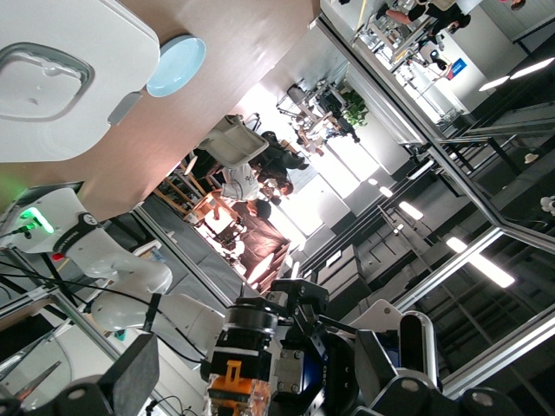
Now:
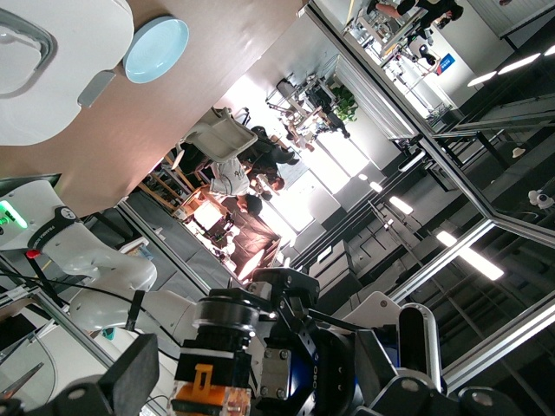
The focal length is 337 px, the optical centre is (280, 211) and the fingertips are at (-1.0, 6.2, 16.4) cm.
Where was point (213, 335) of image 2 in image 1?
[240, 337]
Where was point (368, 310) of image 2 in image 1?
[373, 316]
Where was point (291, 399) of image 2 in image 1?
[304, 394]
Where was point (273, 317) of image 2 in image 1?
[288, 322]
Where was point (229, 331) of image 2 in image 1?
[253, 333]
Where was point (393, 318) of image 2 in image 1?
[395, 324]
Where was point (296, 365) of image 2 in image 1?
[308, 364]
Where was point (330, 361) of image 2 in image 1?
[338, 362]
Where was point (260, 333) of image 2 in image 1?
[277, 335]
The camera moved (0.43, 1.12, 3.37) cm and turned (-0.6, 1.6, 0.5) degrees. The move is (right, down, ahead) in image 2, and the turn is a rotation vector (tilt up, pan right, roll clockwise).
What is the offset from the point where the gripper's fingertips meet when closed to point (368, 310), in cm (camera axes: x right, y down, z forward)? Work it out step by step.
In image 1: (373, 316)
Lens distortion: small
Without the rotation = (373, 316) rotated by (0.6, -1.6, -0.5) degrees = (364, 311)
Shift in x = 364 - 368 = -4 px, too small to triangulate
Depth: about 30.3 cm
Right of the camera = (x - centre x) * depth / focal length = (368 - 280) * 30.3 / 337 = 7.9 cm
Down from the camera = (y - centre y) * depth / focal length = (310 - 211) * 30.3 / 337 = 8.9 cm
Offset = (right, down, depth) - fingertips = (7.9, 8.9, 30.3) - (-1.0, 6.2, 16.4) = (8.9, 2.7, 13.9) cm
Would the fingertips close on that exact spot? no
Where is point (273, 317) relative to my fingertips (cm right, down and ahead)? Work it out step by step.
In image 1: (288, 322)
Lens distortion: small
Without the rotation = (288, 322) rotated by (0.6, -1.6, -0.5) degrees = (280, 318)
Shift in x = 280 - 273 = 7 px, too small to triangulate
Depth: about 23.1 cm
Right of the camera = (x - centre x) * depth / focal length = (273 - 280) * 23.1 / 337 = -0.5 cm
Down from the camera = (y - centre y) * depth / focal length = (317 - 211) * 23.1 / 337 = 7.3 cm
Offset = (right, down, depth) - fingertips = (-0.5, 7.3, 23.1) - (-1.0, 6.2, 16.4) = (0.5, 1.1, 6.7) cm
Would the fingertips close on that exact spot? no
